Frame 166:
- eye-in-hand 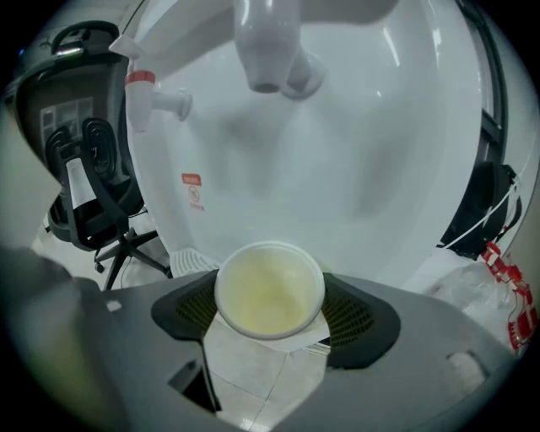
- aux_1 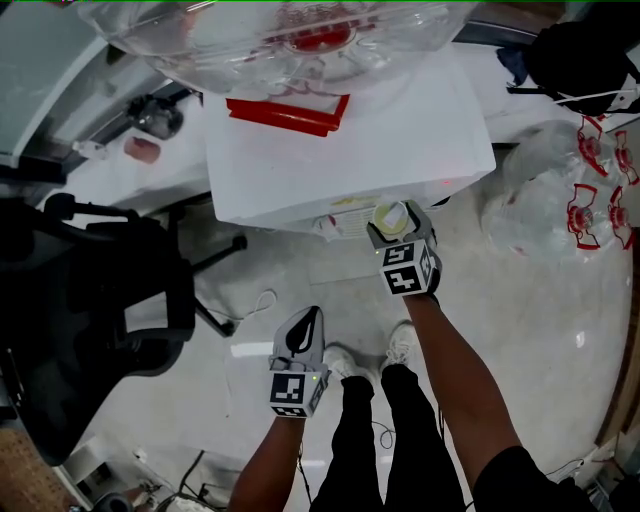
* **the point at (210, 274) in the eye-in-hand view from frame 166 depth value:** 3.0 inches.
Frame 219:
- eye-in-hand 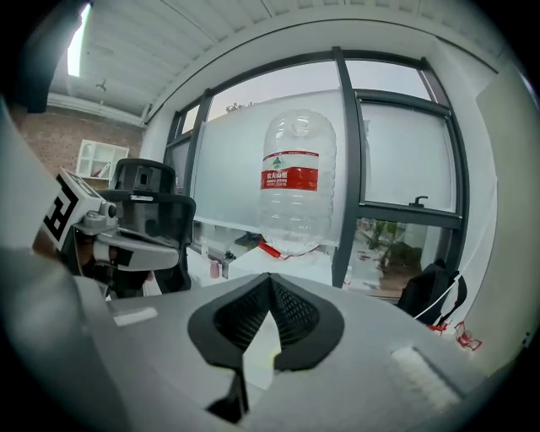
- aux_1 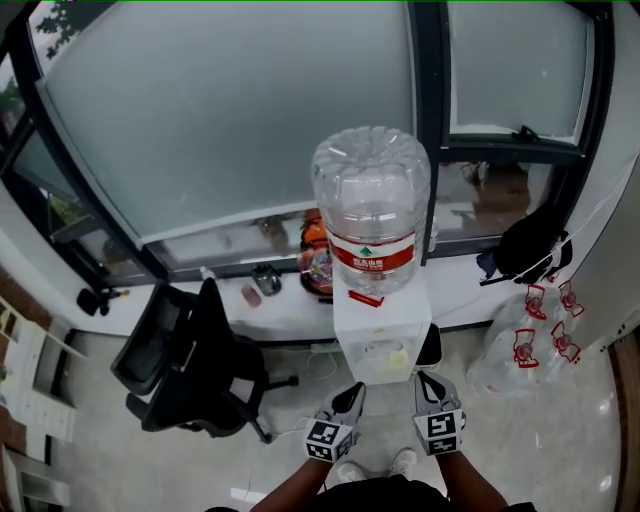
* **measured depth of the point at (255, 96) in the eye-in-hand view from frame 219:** 40.2 inches.
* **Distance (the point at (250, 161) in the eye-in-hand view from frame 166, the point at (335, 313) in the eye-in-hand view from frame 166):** 4.7 inches.
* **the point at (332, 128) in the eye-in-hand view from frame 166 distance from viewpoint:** 2.5 inches.
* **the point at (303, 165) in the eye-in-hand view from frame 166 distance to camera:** 3.2 inches.
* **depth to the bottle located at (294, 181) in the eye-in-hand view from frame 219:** 11.9 inches.
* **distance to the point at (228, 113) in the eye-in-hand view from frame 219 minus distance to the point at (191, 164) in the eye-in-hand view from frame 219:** -6.9 inches.
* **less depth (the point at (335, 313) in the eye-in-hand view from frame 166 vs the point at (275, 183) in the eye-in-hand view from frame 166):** The point at (335, 313) in the eye-in-hand view from frame 166.
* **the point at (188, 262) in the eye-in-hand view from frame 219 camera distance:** 43.6 inches.
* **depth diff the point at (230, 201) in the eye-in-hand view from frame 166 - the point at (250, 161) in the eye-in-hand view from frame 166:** 0.9 inches.
